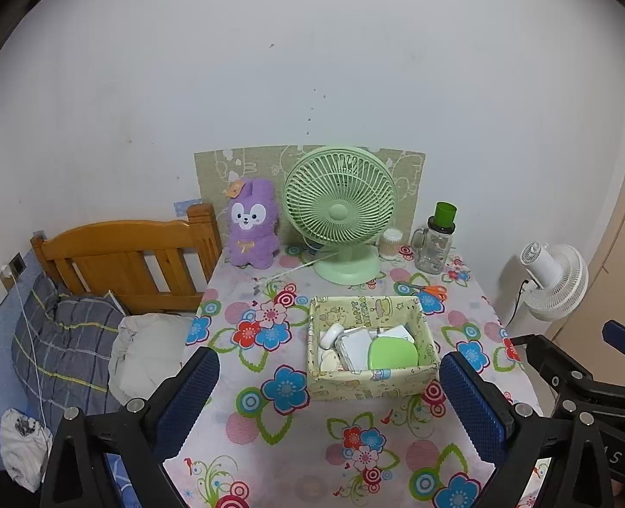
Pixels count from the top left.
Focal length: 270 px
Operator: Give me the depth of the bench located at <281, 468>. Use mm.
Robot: Approximately 298 mm
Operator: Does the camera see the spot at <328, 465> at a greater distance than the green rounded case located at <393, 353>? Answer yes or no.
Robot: No
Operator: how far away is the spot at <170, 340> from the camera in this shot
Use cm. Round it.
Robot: Approximately 56 cm
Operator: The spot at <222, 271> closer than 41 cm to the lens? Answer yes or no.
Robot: No
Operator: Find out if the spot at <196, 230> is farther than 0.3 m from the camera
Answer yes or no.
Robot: Yes
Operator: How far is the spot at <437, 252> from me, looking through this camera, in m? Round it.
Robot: Approximately 0.62 m
